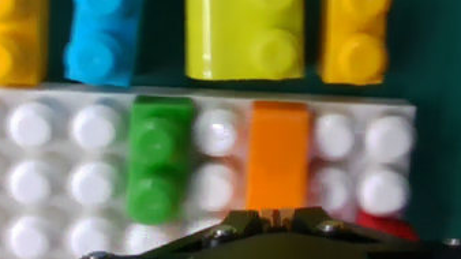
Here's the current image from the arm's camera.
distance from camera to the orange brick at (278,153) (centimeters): 32.9
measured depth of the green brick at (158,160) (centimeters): 31.5
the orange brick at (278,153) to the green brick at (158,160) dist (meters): 0.063
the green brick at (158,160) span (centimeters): 6.6
